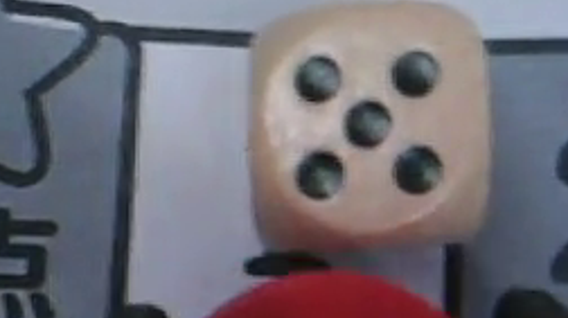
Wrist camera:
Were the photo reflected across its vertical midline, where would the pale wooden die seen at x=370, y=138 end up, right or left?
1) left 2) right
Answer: 1) left
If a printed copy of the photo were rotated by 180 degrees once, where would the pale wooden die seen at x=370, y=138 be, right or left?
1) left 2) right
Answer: 1) left
